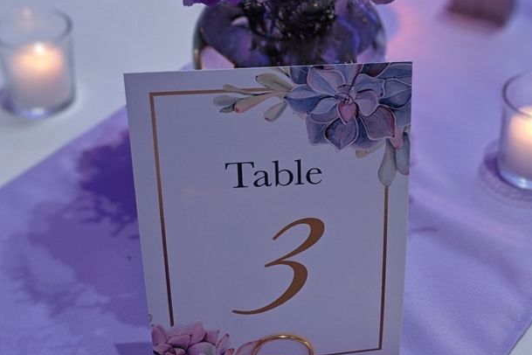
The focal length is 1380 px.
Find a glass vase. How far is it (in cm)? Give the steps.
Location: (287, 33)
Edge pixels: (193, 37), (383, 30)
Span in pixels = sqrt((383 - 193)**2 + (37 - 30)**2) = 190 px
Real span ~ 10.6 cm
Distance = focal length * real span / span in pixels = 1380 * 10.6 / 190 = 77.0 cm
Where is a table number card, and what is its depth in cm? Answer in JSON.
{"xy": [272, 212], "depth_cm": 68.1}
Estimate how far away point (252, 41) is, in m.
0.77
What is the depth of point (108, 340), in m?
0.73
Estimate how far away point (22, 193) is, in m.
0.82
